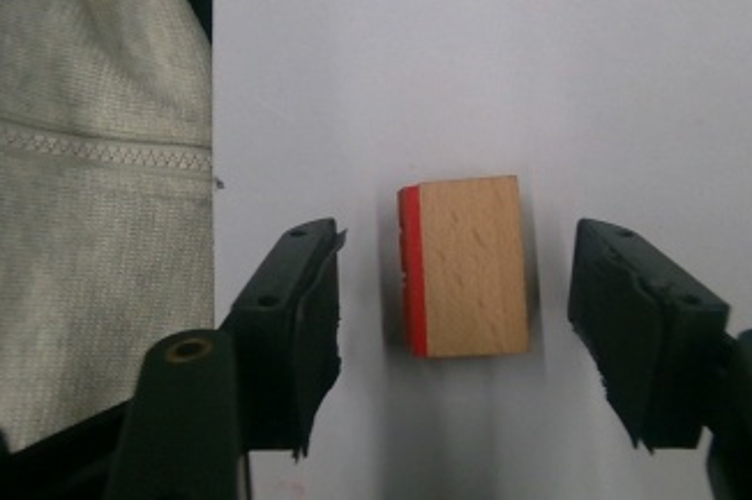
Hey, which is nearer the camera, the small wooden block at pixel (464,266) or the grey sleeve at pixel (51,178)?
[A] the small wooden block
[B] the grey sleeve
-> [A]
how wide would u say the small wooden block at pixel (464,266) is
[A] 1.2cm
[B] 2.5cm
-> [B]
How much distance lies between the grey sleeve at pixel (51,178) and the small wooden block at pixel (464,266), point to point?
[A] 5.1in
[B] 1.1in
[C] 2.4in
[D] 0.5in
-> [A]
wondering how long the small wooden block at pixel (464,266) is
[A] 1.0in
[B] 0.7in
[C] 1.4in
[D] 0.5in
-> [C]
